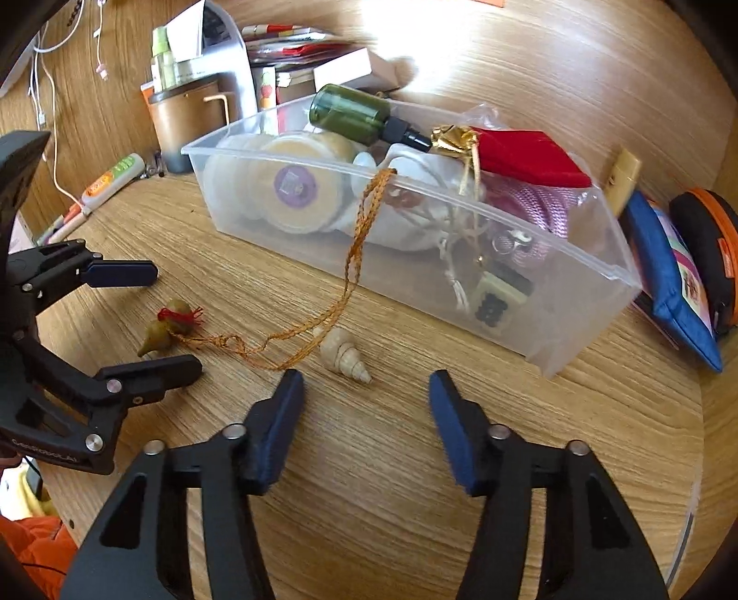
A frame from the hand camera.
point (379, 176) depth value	0.098 meters
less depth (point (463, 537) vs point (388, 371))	Point (463, 537)
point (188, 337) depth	0.138 meters
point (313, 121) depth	0.184 meters
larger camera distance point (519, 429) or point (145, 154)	Point (145, 154)
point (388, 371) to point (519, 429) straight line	0.072 meters
